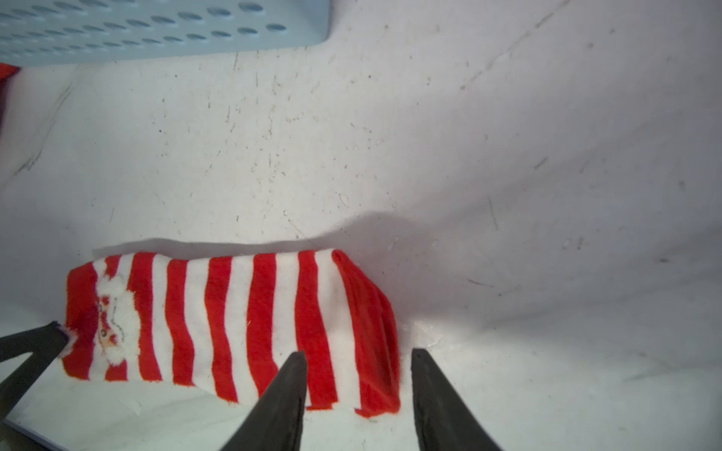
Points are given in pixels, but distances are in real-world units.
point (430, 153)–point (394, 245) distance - 4.5 centimetres
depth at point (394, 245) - 12.8 centimetres
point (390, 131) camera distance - 12.1 centimetres
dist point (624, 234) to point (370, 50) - 12.9 centimetres
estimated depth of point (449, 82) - 11.1 centimetres
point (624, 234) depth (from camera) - 9.9 centimetres
